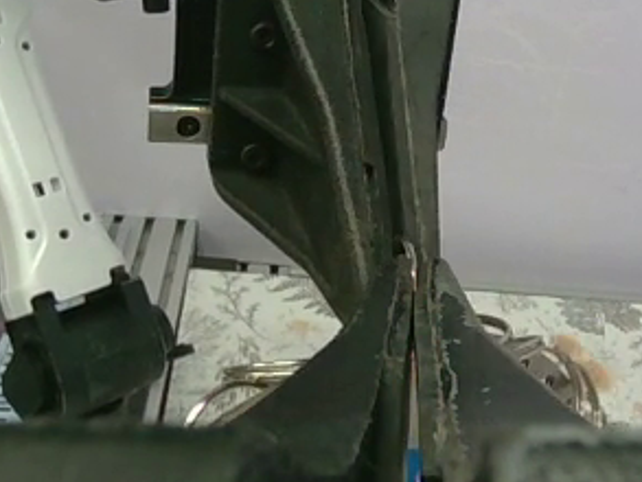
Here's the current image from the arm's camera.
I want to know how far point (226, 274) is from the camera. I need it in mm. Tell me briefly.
The camera is separated from point (226, 274) by 810 millimetres.
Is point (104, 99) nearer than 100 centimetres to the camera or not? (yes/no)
yes
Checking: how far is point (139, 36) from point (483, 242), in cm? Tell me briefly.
A string stretched from point (139, 36) to point (483, 242) would measure 39.6 centimetres.
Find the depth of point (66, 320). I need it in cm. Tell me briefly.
Relative to the camera, point (66, 320) sits at a depth of 51.5 centimetres.
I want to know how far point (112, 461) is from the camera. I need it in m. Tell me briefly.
Seen from the camera, point (112, 461) lies at a depth of 0.036 metres.
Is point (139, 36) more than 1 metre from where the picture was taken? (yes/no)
no
